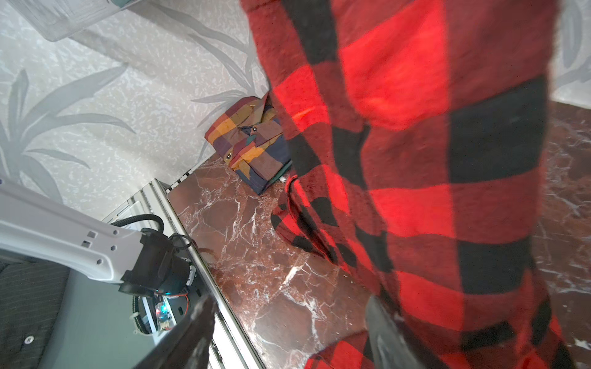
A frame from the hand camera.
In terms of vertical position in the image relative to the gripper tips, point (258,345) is further down.
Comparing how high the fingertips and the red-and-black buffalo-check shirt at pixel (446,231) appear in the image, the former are lower.
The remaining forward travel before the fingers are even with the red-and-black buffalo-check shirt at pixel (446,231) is 1.2 centimetres.
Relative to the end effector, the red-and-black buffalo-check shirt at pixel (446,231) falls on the right.
